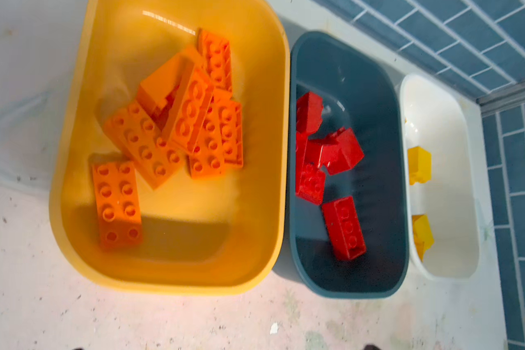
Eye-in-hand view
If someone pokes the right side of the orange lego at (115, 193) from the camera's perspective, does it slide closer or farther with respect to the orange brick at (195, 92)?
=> farther
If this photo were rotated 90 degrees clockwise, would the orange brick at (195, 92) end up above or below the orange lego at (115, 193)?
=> below
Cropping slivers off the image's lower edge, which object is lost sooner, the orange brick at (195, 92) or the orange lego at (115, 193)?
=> the orange lego
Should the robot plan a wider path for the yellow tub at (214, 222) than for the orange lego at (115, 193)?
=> yes
